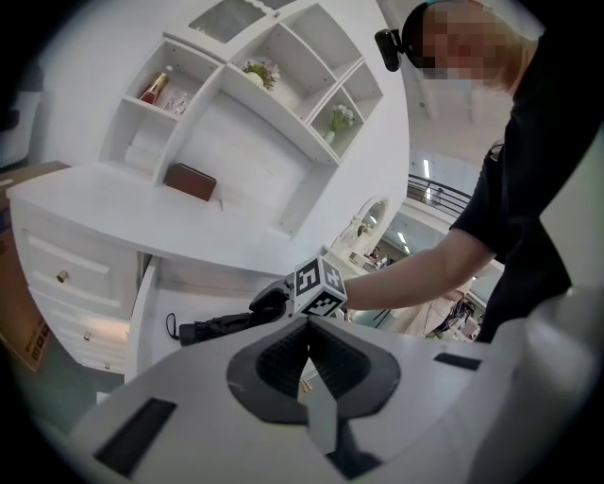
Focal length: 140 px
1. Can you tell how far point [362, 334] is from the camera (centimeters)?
7.5 centimeters
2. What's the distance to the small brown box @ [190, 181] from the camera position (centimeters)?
48.8 centimeters
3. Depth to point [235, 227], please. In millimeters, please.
505 millimeters
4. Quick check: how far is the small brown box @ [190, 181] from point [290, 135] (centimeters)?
56.9 centimeters
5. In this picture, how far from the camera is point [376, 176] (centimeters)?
133.8 centimeters
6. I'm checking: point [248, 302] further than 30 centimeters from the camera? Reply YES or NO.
YES
